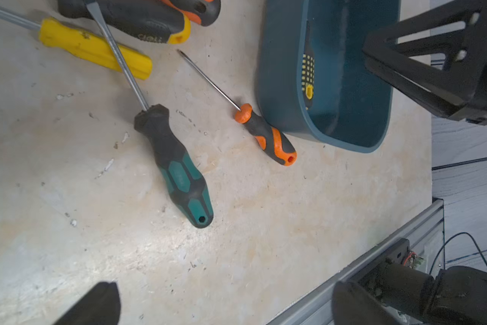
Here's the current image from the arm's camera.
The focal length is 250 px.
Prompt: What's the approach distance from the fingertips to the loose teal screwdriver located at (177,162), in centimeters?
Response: 9.6 centimeters.

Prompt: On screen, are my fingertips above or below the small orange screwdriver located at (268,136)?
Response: Below.

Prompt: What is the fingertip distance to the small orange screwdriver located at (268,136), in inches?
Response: 6.5 inches.

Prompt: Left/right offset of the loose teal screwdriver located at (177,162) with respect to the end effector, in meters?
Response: Left 0.029 meters.

